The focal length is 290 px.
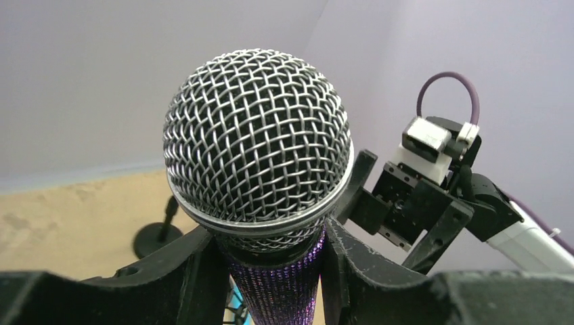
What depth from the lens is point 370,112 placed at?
2.772ft

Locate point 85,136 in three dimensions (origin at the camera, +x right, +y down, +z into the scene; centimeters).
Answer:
(-46.7, -6.5, 65.3)

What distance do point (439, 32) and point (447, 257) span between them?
0.575 m

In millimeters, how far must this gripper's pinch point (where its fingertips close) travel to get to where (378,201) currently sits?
229

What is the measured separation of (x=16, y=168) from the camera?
1.957 feet

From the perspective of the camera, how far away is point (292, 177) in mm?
68

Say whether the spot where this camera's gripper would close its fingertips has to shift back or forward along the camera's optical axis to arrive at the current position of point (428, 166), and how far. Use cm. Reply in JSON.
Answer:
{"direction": "forward", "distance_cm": 16.6}

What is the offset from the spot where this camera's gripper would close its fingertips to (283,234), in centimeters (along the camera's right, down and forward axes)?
(0.6, -0.6, -7.1)

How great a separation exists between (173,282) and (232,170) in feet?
0.098

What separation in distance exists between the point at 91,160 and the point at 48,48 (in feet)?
0.915

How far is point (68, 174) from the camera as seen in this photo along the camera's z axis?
26.42 inches

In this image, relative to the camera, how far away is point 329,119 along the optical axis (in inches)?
2.81

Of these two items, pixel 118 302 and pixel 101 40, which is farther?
pixel 101 40

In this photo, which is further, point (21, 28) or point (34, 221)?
point (34, 221)

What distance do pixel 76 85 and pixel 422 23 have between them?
0.798m

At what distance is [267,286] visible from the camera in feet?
0.349

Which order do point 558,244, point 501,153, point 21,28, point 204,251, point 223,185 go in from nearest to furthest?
1. point 223,185
2. point 204,251
3. point 558,244
4. point 21,28
5. point 501,153

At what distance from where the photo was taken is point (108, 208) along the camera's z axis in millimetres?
658

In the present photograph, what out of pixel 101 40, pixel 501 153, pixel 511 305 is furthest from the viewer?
pixel 501 153

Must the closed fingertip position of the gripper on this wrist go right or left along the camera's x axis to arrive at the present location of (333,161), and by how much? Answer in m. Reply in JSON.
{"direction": "right", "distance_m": 0.018}

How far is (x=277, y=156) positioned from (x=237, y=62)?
2.6 cm

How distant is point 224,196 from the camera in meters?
0.068

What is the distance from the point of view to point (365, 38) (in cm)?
82.3

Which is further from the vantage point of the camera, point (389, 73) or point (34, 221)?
point (389, 73)

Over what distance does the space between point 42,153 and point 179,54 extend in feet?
1.189

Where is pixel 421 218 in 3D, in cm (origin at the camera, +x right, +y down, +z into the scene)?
(14.3, 5.9, 31.9)

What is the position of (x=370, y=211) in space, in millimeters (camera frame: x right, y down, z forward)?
(97, 57, 356)
